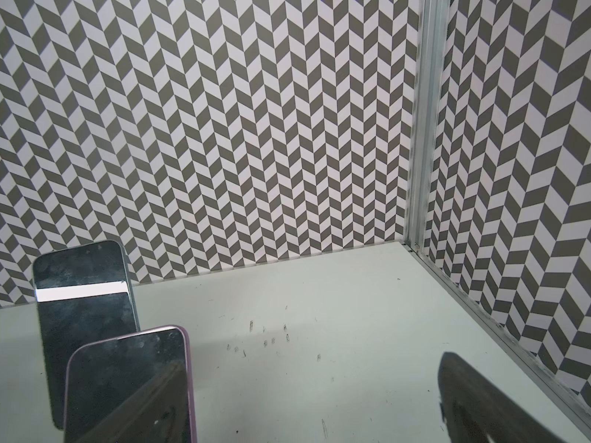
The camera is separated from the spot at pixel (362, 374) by 27.8 centimeters.
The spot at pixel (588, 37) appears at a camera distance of 22.6 centimeters.
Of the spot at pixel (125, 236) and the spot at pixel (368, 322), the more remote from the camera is the spot at pixel (125, 236).
